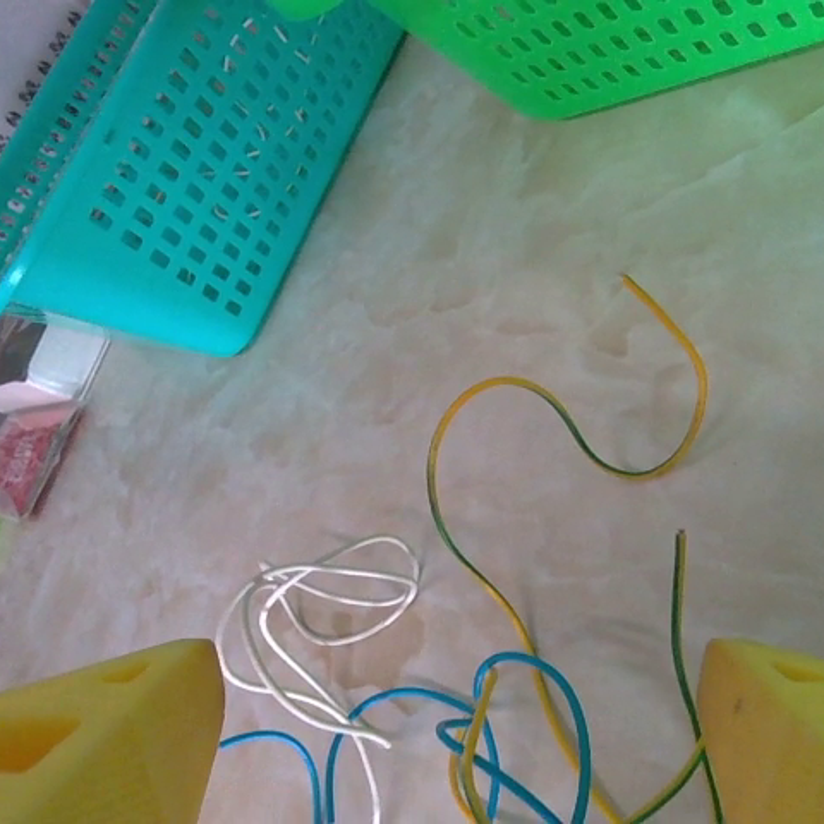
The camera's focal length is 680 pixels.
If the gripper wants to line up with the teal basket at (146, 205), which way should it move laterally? left
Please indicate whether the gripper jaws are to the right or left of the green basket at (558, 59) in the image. left
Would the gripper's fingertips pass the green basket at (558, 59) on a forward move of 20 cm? yes
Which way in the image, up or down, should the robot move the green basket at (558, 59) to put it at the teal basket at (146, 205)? down
